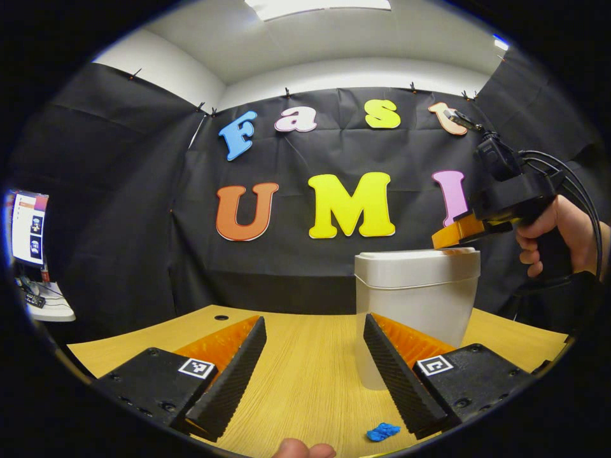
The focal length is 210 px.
Tell me: the white garbage bin at 418,299 or the point at 279,235, which is nearer the camera? Return JSON.
=> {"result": "white garbage bin at 418,299"}
Tell me: the worktop at 307,381 or the point at 309,231, which is nearer the camera? Return JSON.
=> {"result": "worktop at 307,381"}
Tell me: the point at 252,117 or the point at 375,231, which is nearer the camera? Return JSON.
=> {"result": "point at 375,231"}
Tell me: the point at 351,341 or the point at 201,134, which is nearer the camera? Return JSON.
=> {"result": "point at 351,341"}
What's the camera depth reading for the point at 316,124? Give it in cm. Return JSON.
=> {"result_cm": 88.9}
I need the actual distance from the white garbage bin at 418,299 to the worktop at 307,381, not the on-screen one. Give it in cm. Return JSON.
=> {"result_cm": 27.2}
